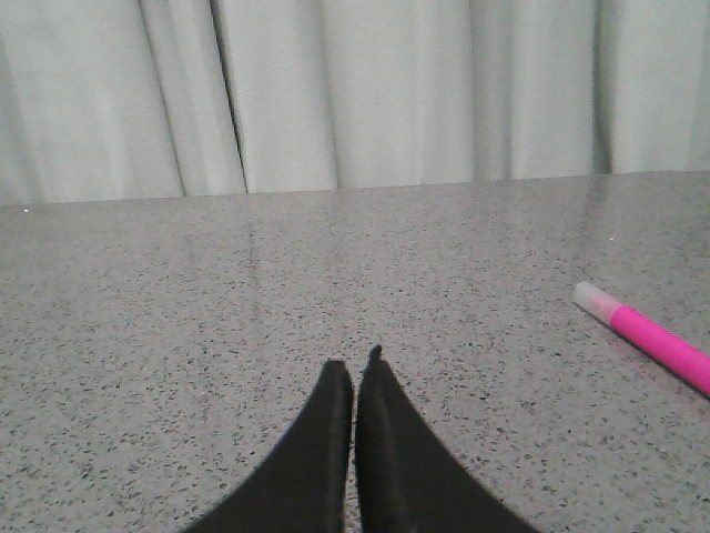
Question: Verify: the spot at pixel (457, 300) has smaller depth from the camera than the spot at pixel (666, 460).
Answer: No.

Question: Tell me the distance from the camera to the spot at pixel (203, 345). In m, please.
Answer: 0.324

Question: distance the spot at pixel (414, 68) and the spot at pixel (680, 166)
In m, please.
Answer: 0.318

Question: What depth does the camera see the spot at pixel (414, 68) at? In m, please.
Answer: 0.573

Question: The spot at pixel (185, 52) — depth? In m, please.
Answer: 0.545

Question: Please give distance of the spot at pixel (185, 52) from the spot at pixel (457, 300). In m, please.
Answer: 0.375

Question: In this photo, does the spot at pixel (680, 166) lie less than 0.3 metres from the point the shot was taken from?
Answer: No.

Question: So how far away from us is the spot at pixel (386, 83) in this picture? In m, please.
Answer: 0.589

